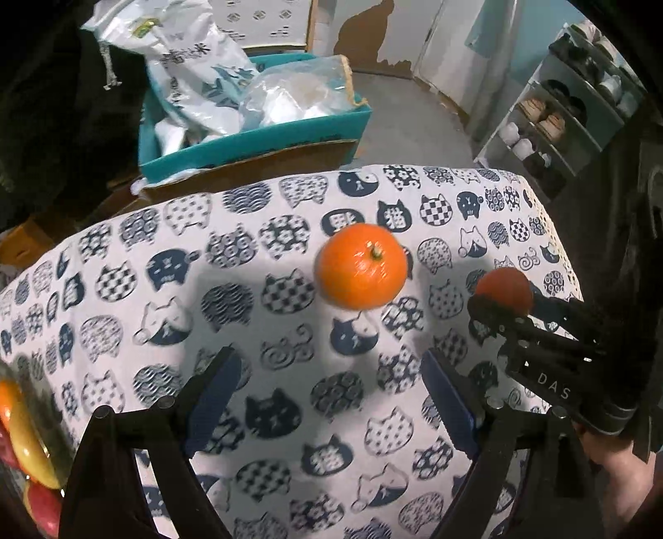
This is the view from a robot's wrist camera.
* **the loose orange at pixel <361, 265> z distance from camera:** 160 mm
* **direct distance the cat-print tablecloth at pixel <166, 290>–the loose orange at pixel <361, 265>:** 148 mm
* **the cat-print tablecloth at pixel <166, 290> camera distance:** 168 mm
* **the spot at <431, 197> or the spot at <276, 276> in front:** the spot at <276, 276>
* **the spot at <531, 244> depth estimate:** 264 mm
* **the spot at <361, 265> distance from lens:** 160 mm
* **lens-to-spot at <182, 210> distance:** 182 mm
